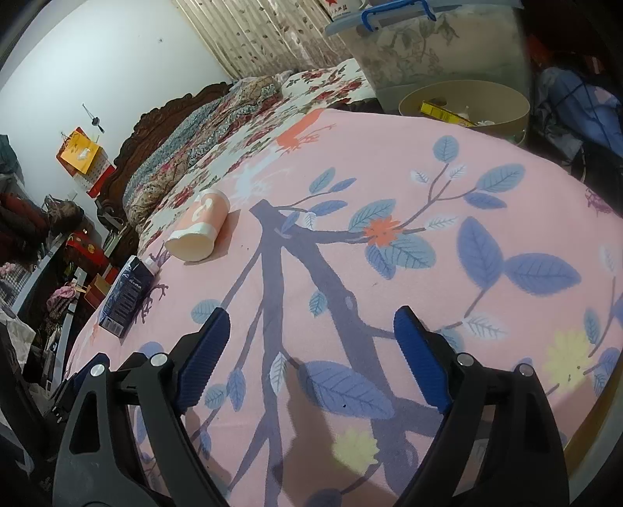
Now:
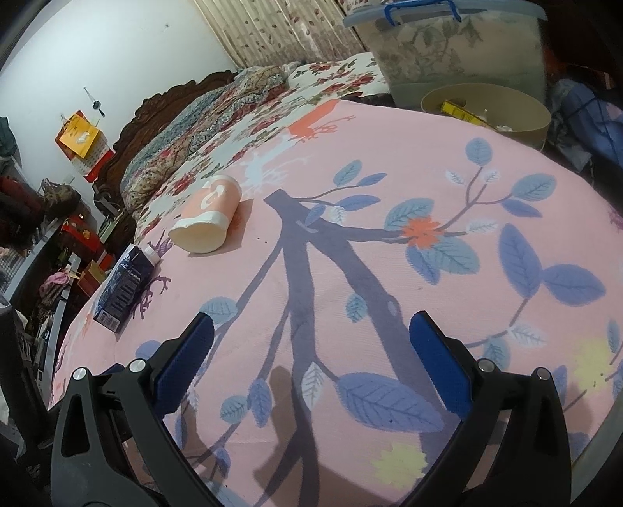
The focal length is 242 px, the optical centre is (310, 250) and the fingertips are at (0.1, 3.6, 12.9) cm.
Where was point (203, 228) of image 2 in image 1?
[194, 239]
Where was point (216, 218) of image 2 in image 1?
[205, 229]
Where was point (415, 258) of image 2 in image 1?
[373, 256]
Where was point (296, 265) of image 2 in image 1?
[271, 268]
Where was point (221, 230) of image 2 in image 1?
[209, 240]
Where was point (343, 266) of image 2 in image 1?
[310, 267]
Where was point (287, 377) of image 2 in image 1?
[259, 366]
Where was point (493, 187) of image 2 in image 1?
[457, 182]
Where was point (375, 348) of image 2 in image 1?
[333, 339]
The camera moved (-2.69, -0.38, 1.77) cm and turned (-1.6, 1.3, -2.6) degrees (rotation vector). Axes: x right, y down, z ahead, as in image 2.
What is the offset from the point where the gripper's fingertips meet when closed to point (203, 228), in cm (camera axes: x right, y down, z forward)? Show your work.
In image 1: (194, 239)
Lens distortion: too large to triangulate
Depth by eye ≈ 22.4 cm
Right of the camera ≈ -10.7 cm
Down from the camera ≈ -2.2 cm
From the fingertips = (right, down, depth) - fingertips = (-10.7, -2.2, 22.4) - (0.1, 3.6, 12.9) = (-10.8, -5.8, 9.5) cm
Between the fingers? no
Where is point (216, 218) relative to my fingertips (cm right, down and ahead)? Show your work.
In image 1: (205, 229)
Lens distortion: too large to triangulate
Depth by eye ≈ 22.2 cm
Right of the camera ≈ -9.2 cm
Down from the camera ≈ -3.1 cm
From the fingertips = (right, down, depth) - fingertips = (-9.2, -3.1, 22.2) - (0.1, 3.6, 12.9) = (-9.3, -6.7, 9.3) cm
Between the fingers? no
